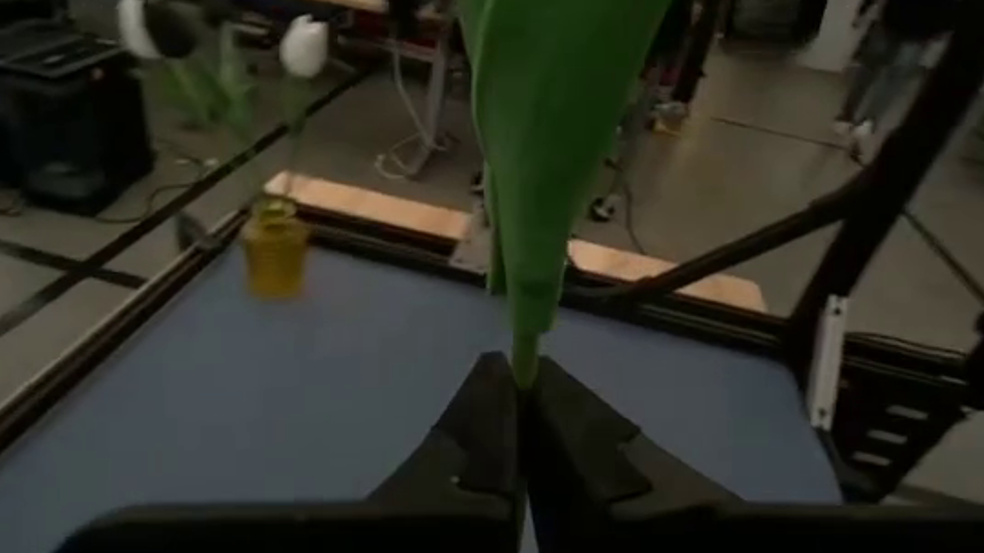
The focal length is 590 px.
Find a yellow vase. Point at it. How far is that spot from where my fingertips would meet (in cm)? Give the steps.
Where the fingertips would meet: at (527, 388), depth ≈ 11.0 cm
Yellow vase: at (276, 234), depth ≈ 65.2 cm
Forward = object depth − fingertip depth = 65.2 − 11.0 = 54.2 cm
Right of the fingertips ≈ -22.7 cm
Down from the fingertips ≈ -7.5 cm
Straight-line distance = √(forward² + right² + down²) = √(54.2² + (-22.7)² + (-7.5)²) = 59.2 cm
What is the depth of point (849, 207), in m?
0.624
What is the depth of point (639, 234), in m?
2.751
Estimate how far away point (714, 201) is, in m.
3.185
